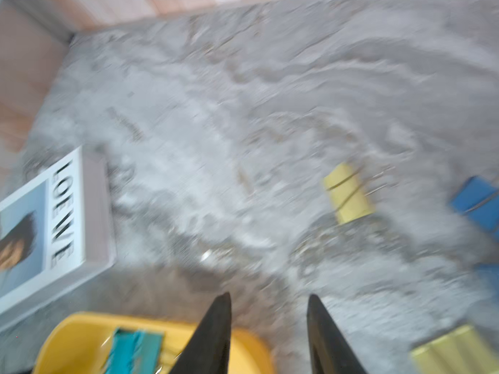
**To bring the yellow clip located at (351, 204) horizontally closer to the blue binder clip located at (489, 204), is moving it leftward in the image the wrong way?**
yes

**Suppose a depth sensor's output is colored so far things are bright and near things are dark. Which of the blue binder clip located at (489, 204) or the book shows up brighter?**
the book

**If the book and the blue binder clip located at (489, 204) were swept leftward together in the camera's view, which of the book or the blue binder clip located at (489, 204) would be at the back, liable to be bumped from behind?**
the blue binder clip

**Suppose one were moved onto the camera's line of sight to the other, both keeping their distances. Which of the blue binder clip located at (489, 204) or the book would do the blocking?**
the blue binder clip

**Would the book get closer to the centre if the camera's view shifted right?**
no

